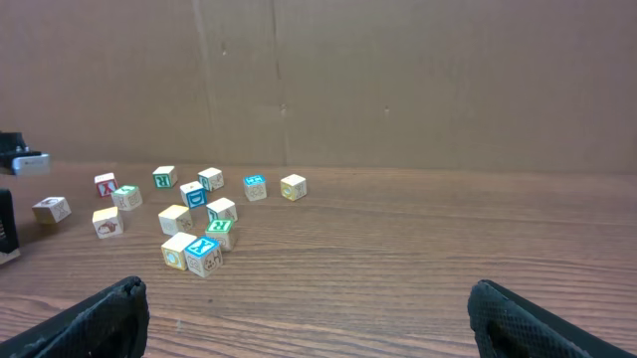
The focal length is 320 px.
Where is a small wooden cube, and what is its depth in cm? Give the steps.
Location: (52, 209)
Endpoints: (45, 199), (57, 221)
Size in the image = √((57 - 45)² + (221 - 199)²) = 25 px
Real size ≈ 3.8 cm
Depth = focal length · real size / size in the image = 320 · 3.8 / 25 = 48.6 cm
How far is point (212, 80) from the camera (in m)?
0.61
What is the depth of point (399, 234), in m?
0.43
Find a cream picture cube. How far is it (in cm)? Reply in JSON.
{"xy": [175, 219], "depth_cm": 43.4}
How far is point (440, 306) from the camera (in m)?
0.32
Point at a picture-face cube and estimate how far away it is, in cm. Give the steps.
Location: (204, 259)
Endpoints: (188, 268), (218, 245)
Size in the image = √((218 - 188)² + (268 - 245)²) = 38 px
Real size ≈ 4.4 cm
Depth = focal length · real size / size in the image = 320 · 4.4 / 38 = 37.1 cm
